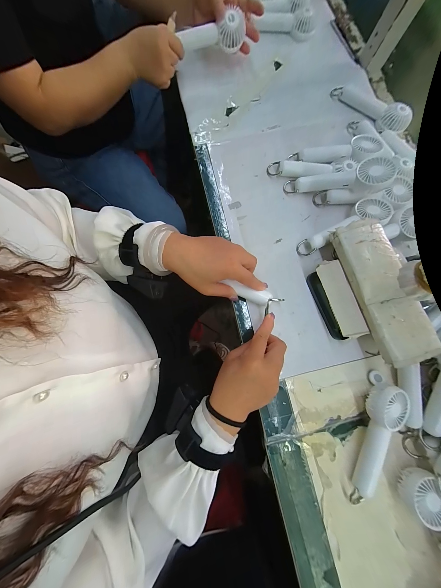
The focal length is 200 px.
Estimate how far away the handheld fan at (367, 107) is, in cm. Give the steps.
Opposite edges: (330, 96), (410, 123)
True size ≈ 17.2 cm
Size in the image = sqrt((410 - 330)^2 + (123 - 96)^2) = 84 px
Depth = focal length * true size / size in the image = 200 * 17.2 / 84 = 41.0 cm
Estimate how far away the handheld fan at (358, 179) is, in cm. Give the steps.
Opposite edges: (293, 191), (395, 163)
True size ≈ 18.7 cm
Size in the image = sqrt((395 - 293)^2 + (191 - 163)^2) = 106 px
Depth = focal length * true size / size in the image = 200 * 18.7 / 106 = 35.3 cm
